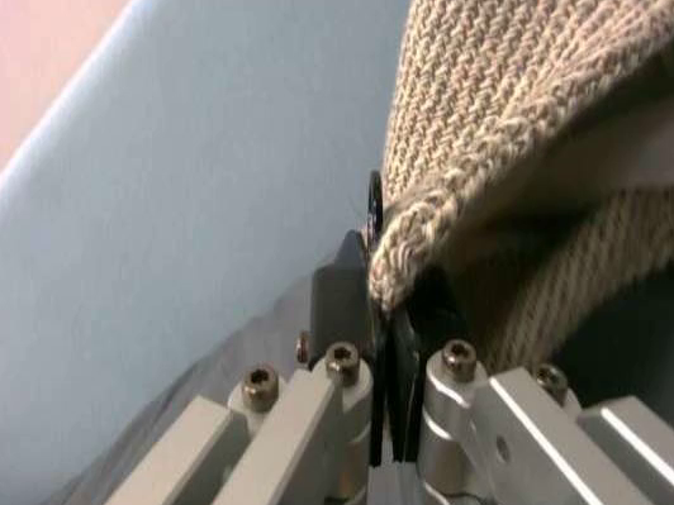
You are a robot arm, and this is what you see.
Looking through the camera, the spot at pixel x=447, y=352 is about 9 centimeters away.
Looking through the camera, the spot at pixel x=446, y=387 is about 9 centimeters away.
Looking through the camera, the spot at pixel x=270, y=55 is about 51 centimeters away.
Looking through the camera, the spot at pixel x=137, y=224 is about 58 centimeters away.
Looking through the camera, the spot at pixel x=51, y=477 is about 73 centimeters away.
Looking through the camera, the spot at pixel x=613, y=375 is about 17 centimeters away.
